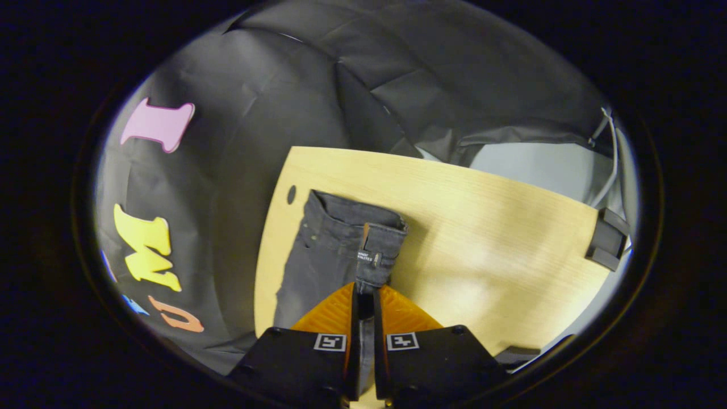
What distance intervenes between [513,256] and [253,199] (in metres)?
0.661

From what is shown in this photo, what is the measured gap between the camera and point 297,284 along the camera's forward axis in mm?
346

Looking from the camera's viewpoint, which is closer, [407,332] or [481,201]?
[407,332]

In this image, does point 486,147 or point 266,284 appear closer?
point 266,284

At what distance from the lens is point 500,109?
510 mm

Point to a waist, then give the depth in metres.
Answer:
(375, 250), 0.143 metres

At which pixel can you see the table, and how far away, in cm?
(483, 238), 16.1 cm

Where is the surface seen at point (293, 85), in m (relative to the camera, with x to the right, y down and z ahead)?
(-0.235, -0.464, 0.432)

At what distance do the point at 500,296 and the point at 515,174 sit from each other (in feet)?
2.686

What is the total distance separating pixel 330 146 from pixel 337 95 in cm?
22.6

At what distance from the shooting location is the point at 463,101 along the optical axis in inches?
22.56

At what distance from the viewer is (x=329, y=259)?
28.7cm

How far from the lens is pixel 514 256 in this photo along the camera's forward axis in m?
0.133

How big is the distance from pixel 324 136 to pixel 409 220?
519 millimetres

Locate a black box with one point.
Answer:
[608,238]

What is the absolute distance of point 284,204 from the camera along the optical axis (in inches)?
18.31

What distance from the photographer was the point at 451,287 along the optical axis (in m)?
0.173

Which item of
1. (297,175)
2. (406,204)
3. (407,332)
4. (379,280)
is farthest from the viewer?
(297,175)

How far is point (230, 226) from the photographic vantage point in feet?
1.604

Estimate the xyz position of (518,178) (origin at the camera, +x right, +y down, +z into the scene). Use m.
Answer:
(0.733, -0.167, 0.617)
